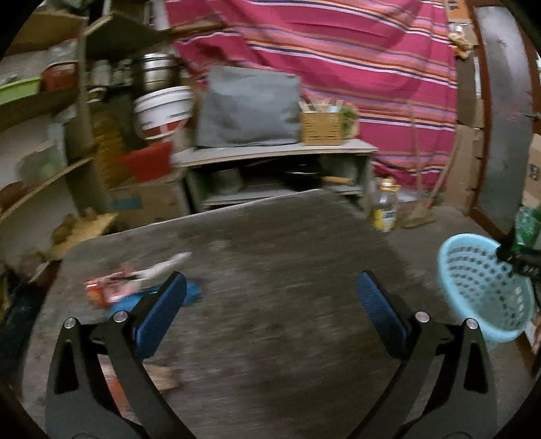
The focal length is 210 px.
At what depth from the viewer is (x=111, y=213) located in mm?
690

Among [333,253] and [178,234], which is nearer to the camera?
[333,253]

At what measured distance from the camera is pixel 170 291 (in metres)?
0.089

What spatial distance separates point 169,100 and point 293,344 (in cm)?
99.4

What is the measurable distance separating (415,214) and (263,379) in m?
1.389

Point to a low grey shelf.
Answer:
(281, 155)

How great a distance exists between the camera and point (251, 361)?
0.597 ft

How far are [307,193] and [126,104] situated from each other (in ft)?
3.417

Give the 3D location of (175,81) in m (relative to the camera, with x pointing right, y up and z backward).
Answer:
(-0.471, 0.668, -0.803)

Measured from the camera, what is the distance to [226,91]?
2.362 feet

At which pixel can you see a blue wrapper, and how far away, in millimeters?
[193,294], 250 millimeters

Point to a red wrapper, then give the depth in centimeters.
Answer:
[105, 289], 22.4 centimeters

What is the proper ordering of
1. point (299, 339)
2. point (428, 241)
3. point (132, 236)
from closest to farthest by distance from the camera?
point (299, 339) < point (132, 236) < point (428, 241)

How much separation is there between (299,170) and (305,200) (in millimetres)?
386

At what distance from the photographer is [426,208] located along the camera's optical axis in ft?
3.811

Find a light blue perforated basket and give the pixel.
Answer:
[480,290]

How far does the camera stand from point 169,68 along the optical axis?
72.8 centimetres

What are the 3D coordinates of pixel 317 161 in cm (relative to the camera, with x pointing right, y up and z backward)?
(22.4, 25.5, -95.6)

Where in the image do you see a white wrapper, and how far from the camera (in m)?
(162, 267), 0.225 m

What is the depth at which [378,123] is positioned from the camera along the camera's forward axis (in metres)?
1.038

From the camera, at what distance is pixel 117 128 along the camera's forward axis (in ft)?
2.444

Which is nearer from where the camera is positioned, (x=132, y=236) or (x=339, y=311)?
(x=339, y=311)
